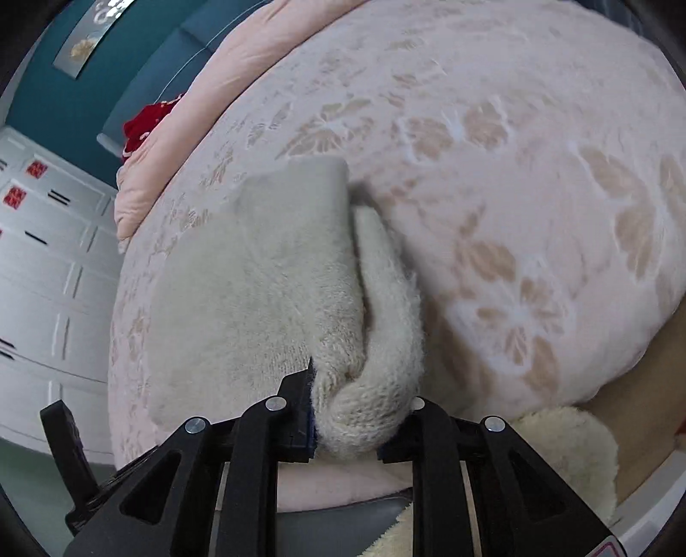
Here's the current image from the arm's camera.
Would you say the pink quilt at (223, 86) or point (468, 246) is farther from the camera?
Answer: The pink quilt at (223, 86) lies farther out.
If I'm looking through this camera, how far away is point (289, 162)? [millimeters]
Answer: The depth is 315 mm.
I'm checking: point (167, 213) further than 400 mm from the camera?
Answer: yes
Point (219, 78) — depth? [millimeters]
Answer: I'd say 685 mm.
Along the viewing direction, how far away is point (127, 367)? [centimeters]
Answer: Estimated at 47.4 cm.
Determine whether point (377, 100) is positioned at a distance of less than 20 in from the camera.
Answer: yes
